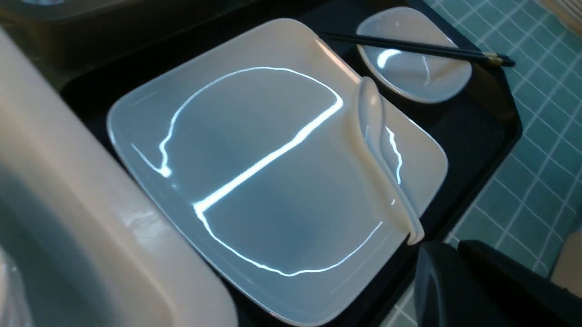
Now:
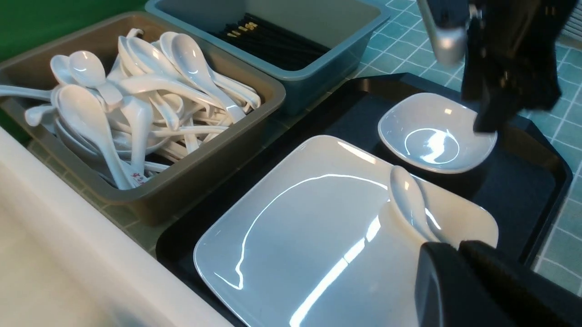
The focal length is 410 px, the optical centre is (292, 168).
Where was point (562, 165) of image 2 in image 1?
[516, 121]
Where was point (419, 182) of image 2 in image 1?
[383, 101]
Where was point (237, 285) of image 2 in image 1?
[158, 166]
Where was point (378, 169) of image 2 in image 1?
[344, 76]
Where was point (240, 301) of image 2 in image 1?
[159, 184]
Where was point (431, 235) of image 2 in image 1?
[380, 157]
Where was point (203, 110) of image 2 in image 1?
out of view
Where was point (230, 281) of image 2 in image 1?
[150, 160]
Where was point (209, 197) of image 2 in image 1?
[139, 54]
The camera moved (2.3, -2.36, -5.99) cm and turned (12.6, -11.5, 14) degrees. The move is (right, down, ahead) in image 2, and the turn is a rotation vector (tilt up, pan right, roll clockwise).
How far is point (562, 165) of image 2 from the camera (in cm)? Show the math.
Same point in image 1: (516, 121)
Lens distortion: small
Without the rotation = (516, 121) rotated by (-12.6, 11.5, -14) degrees = (622, 140)
Disparity in x = 622 − 562 = 60 px
Pixels from centre = 622 − 292 = 330 px
Depth = (focal length × move right − pixels from centre × move ahead) ÷ disparity = (410 × 2.3 − 330 × (-5.99)) ÷ 60 = (943 − (-1976.7)) ÷ 60 = 2919.7 ÷ 60 = 48.7 cm
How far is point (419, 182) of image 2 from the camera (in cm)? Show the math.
Same point in image 1: (383, 101)
Lens distortion: small
Without the rotation = (383, 101) rotated by (-12.6, 11.5, -14) degrees = (462, 159)
Disparity in x = 462 − 419 = 43 px
Pixels from centre = 462 − 292 = 170 px
Depth = (focal length × move right − pixels from centre × move ahead) ÷ disparity = (410 × 2.3 − 170 × (-5.99)) ÷ 43 = (943 − (-1018.3)) ÷ 43 = 1961.3 ÷ 43 = 45.6 cm
